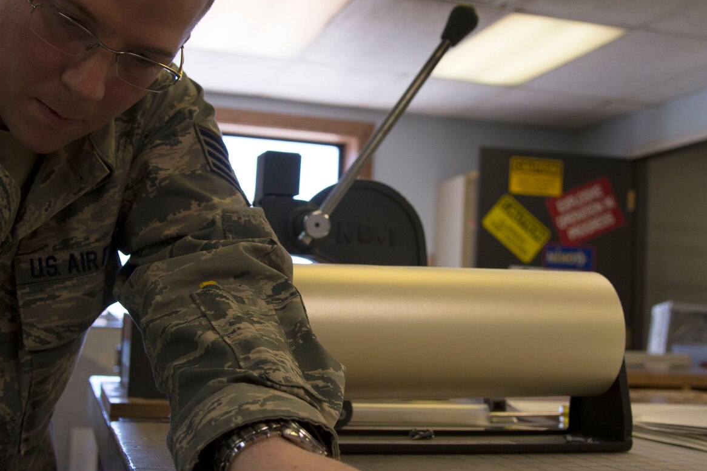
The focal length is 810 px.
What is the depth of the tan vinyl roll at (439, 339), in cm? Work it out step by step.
Endpoints: (313, 330), (625, 330)
Real size: about 32.9 cm
Size in the image = 625 - 313 = 312 px
Distance = focal length * real size / size in the image = 810 * 32.9 / 312 = 85.4 cm
